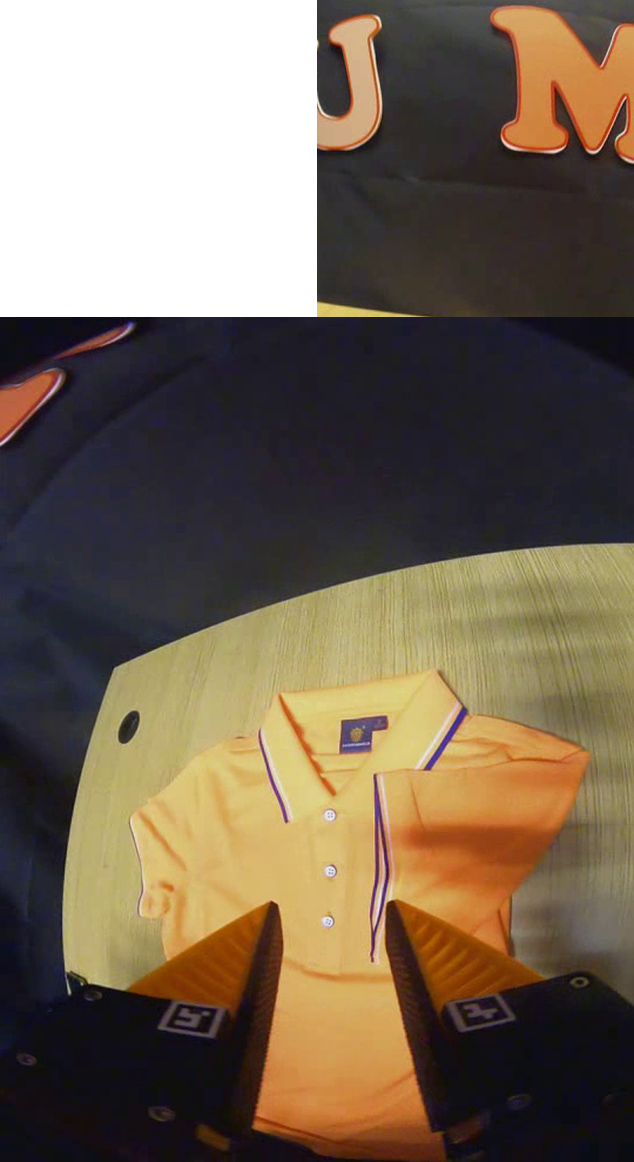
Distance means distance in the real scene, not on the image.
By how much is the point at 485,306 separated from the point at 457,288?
0.260 feet

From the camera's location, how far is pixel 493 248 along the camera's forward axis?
645 mm

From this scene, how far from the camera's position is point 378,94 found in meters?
0.625

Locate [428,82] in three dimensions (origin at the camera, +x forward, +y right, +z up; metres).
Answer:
(0.623, -0.077, 0.162)

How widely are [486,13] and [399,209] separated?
0.482m

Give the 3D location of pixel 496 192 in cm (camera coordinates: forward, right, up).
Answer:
(63.6, 4.0, -6.9)

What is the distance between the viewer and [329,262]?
2.160ft

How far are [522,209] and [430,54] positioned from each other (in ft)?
1.201

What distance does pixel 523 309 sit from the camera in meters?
0.656

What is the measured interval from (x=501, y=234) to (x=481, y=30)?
1.435 feet

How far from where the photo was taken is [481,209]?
638 millimetres

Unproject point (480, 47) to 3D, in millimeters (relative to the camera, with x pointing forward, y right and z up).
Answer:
(612, 29, 237)

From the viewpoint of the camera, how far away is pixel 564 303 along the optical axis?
0.654 meters

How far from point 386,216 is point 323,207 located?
14.3cm

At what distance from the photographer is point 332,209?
65.0 cm

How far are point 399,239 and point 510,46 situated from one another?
1.602ft

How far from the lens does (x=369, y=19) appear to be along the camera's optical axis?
61.3 cm

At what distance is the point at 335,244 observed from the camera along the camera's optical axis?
2.151 feet
